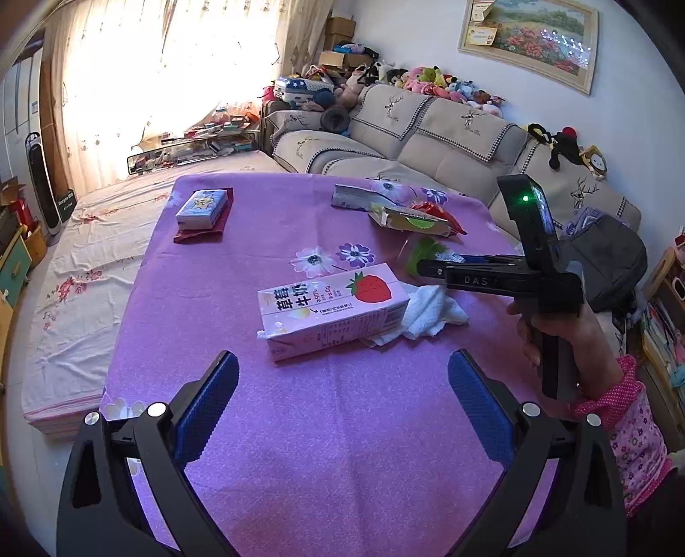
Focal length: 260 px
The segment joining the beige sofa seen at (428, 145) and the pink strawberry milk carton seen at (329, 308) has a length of 162.3 cm.
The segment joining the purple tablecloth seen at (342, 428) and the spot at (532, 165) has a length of 147.7 cm.
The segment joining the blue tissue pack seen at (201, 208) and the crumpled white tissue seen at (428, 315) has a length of 30.6 cm.
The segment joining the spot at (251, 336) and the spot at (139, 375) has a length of 11.3 cm.
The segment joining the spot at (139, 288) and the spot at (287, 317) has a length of 18.8 cm.
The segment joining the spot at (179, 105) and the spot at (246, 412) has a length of 277.6 cm.
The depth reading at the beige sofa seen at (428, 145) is 144.5 cm.
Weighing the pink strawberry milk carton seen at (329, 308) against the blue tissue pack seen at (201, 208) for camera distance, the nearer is the pink strawberry milk carton.
